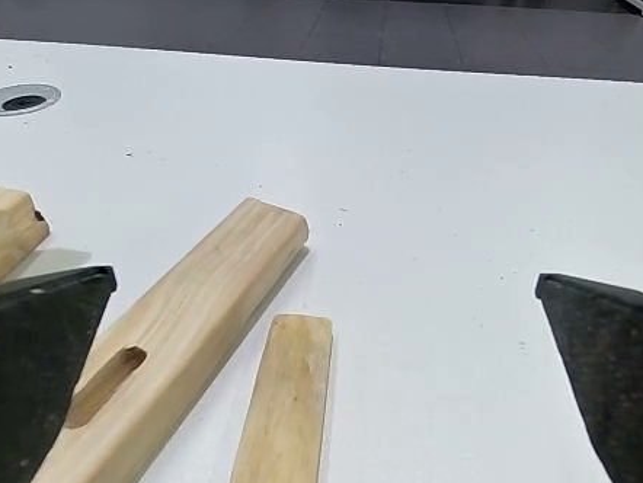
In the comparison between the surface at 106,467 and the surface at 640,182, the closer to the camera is the surface at 106,467.
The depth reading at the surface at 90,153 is 0.289m.
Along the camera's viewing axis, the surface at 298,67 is 0.411m out.
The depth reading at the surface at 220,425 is 0.145m.
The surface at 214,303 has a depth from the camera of 0.162m.
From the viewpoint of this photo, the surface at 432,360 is 0.167m away.
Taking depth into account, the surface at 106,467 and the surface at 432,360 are 0.113m apart.
